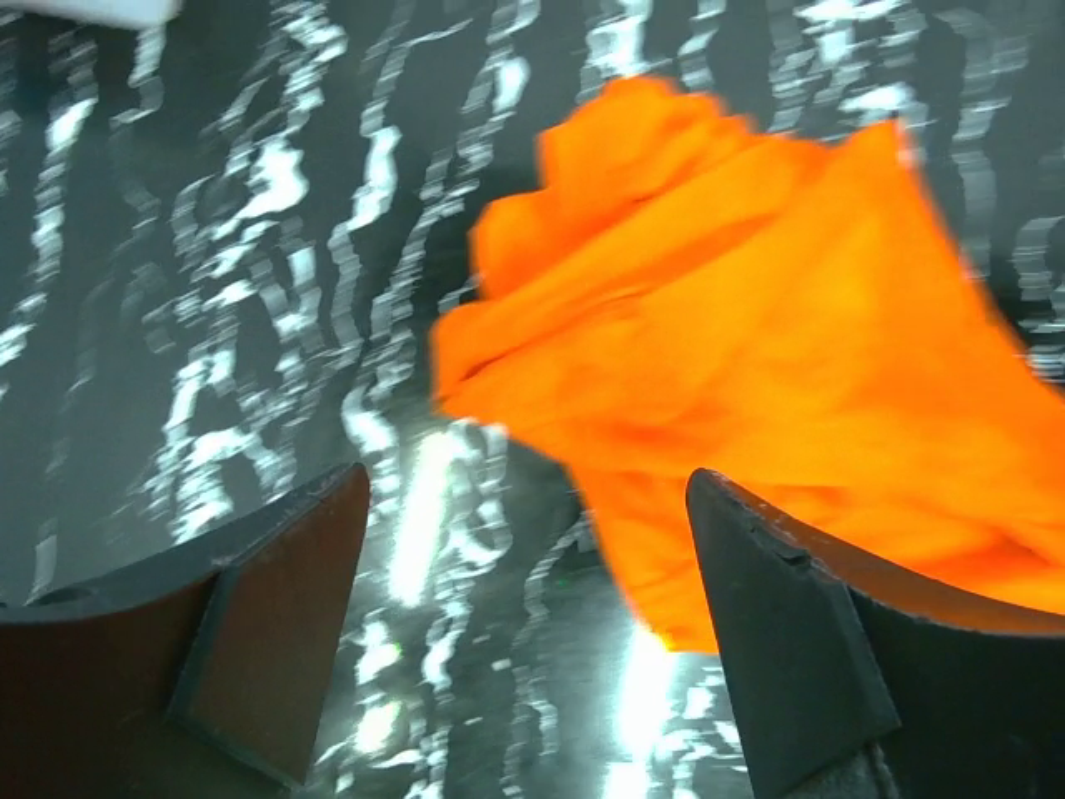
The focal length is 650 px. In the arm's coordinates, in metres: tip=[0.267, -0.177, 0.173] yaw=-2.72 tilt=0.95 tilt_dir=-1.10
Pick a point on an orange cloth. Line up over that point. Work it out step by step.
Orange cloth: pixel (726, 298)
Where the gripper would land: (555, 473)
Error right in the picture ≈ 0.067 m
Error up in the picture ≈ 0.068 m
Picture right, in the arm's axes = (cos(yaw), sin(yaw)) = (cos(-2.72), sin(-2.72)) = (-0.912, -0.409)
Picture up, in the arm's axes = (-sin(yaw), cos(yaw)) = (0.409, -0.912)
Move = error right × picture right + error up × picture up = 0.067 × (-0.912, -0.409) + 0.068 × (0.409, -0.912) = (-0.033, -0.089) m
New position = tip + move = (0.267, -0.177) + (-0.033, -0.089) = (0.234, -0.266) m
Length of the move = √((-0.033)² + (-0.089)²) = 0.095 m
Lined up before moving (within 0.02 m)? 0.095 ≥ 0.02, so no
